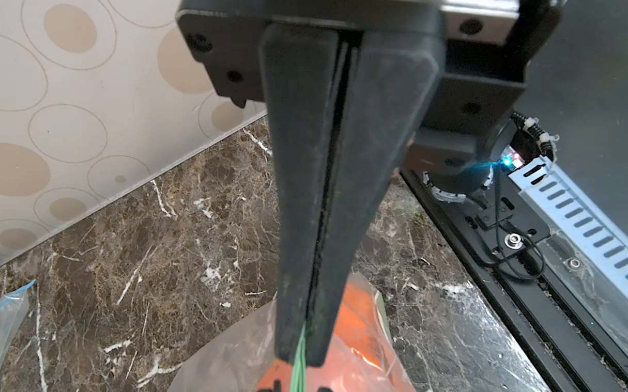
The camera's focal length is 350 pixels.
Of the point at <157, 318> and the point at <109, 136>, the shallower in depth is the point at <157, 318>.
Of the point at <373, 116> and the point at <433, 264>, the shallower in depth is the point at <373, 116>.
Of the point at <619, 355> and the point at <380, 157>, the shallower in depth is the point at <380, 157>.
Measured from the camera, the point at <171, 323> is 41.5 centimetres away.
